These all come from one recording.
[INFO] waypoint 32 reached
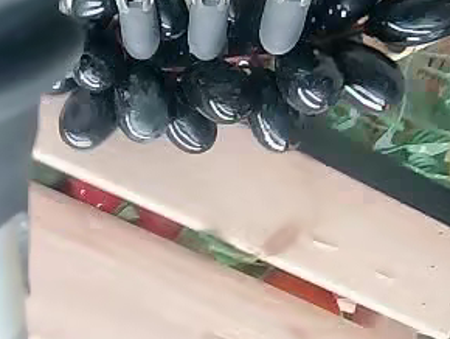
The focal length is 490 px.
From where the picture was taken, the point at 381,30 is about 17.5 cm away.
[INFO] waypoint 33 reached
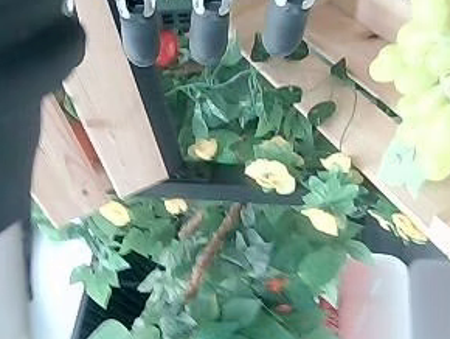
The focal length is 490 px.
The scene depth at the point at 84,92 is 41.5 cm.
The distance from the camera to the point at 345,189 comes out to 49.1 cm.
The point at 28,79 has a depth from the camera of 6.1 cm.
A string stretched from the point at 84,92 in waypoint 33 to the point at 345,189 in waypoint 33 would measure 26.0 cm.
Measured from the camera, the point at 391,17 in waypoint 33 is 54.6 cm away.
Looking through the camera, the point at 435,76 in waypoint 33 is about 30.4 cm away.
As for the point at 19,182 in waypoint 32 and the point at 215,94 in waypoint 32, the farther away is the point at 215,94 in waypoint 32.
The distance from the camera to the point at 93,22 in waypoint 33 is 37.8 cm.
